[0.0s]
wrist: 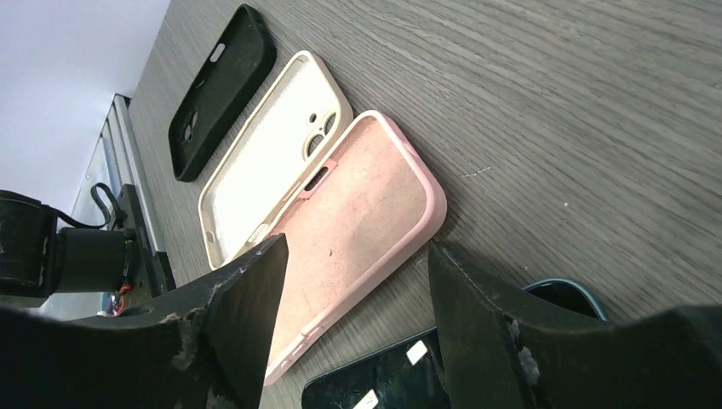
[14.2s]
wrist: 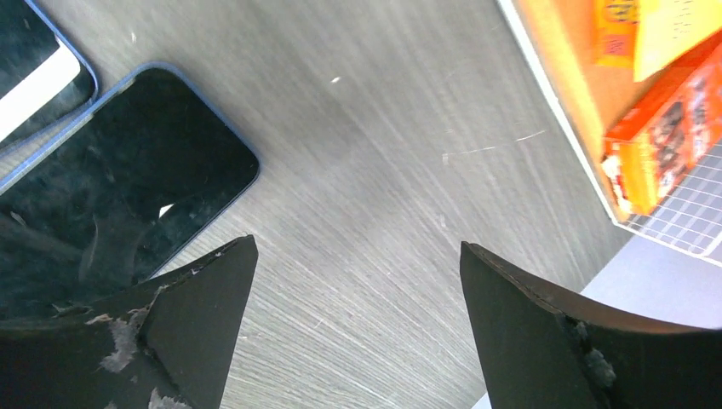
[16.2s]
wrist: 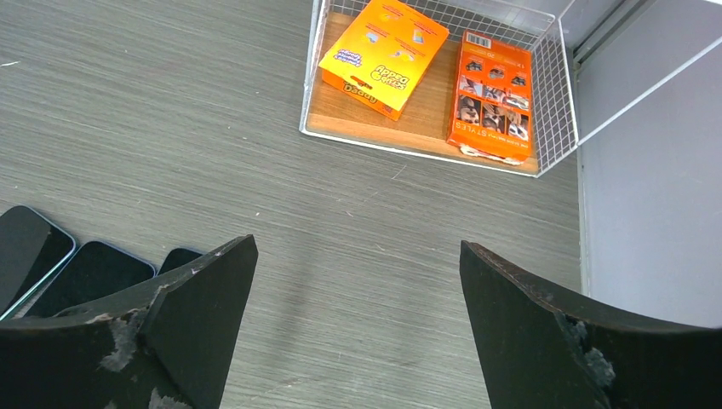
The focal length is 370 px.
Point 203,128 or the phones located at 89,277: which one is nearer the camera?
the phones located at 89,277
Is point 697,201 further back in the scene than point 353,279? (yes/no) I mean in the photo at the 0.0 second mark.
no
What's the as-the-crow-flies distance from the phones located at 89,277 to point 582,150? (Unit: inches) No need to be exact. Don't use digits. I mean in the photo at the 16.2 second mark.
twenty-three inches
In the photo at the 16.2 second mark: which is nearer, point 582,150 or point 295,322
point 295,322
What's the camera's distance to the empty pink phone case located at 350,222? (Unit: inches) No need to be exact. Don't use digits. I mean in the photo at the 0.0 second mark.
seven inches
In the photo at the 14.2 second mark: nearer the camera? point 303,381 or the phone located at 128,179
the phone located at 128,179
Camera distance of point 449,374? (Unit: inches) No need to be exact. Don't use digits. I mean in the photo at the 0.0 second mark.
four inches
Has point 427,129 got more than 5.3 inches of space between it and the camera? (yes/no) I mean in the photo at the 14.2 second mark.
yes
